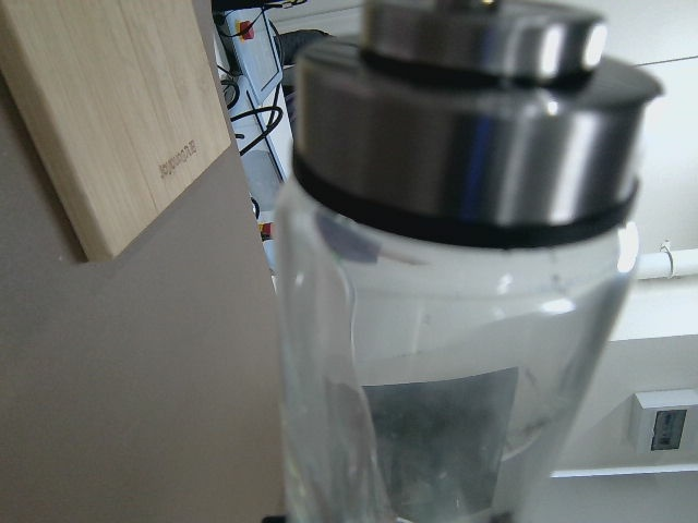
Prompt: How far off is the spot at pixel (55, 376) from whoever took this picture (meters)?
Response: 0.263 meters

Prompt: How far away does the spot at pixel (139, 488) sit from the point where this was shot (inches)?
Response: 12.8 inches

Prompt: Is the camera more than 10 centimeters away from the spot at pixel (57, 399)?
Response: yep

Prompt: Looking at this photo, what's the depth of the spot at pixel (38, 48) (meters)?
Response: 0.253 meters

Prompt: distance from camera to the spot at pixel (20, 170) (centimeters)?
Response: 25.3 centimeters

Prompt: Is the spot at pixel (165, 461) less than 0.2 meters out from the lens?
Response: nope

